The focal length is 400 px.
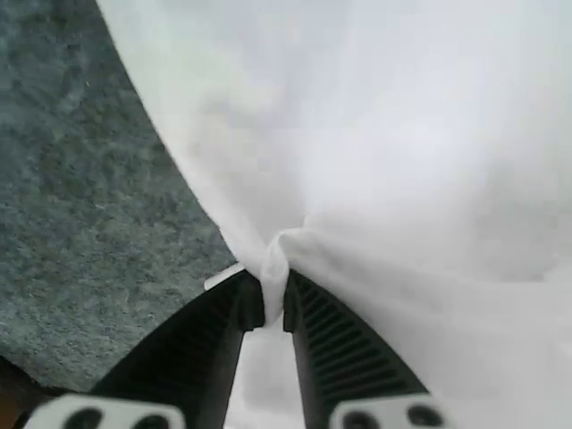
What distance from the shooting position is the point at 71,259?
6.45 inches

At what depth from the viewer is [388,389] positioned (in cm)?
8.5

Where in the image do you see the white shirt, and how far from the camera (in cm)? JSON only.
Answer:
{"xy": [402, 161], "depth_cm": 11.3}

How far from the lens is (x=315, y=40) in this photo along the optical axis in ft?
0.313

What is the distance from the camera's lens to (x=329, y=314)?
0.109 metres

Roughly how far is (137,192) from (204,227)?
2.5 centimetres

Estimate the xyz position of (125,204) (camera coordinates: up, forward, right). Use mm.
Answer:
(4, 141, -59)

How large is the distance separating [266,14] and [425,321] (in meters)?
0.115

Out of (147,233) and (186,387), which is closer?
(186,387)

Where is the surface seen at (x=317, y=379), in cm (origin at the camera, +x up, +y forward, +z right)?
(-3.6, 8.8, 0.5)

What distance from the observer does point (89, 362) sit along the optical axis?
0.701 feet

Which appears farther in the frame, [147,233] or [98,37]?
[147,233]

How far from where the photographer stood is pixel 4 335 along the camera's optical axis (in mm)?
208

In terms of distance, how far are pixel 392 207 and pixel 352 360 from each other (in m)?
0.049

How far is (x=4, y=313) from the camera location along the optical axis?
0.195 m

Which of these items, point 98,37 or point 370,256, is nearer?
point 98,37

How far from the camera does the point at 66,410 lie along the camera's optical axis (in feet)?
0.233
